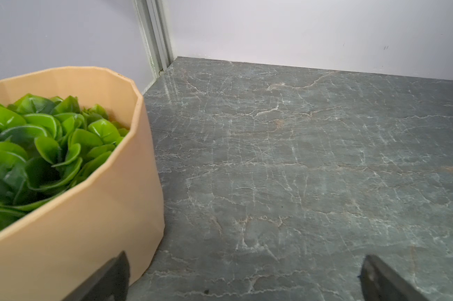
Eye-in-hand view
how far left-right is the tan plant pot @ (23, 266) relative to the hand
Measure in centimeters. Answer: Just about 9.1 centimeters to the left.
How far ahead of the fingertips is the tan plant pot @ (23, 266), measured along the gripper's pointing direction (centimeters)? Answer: About 0.6 centimeters along the axis.
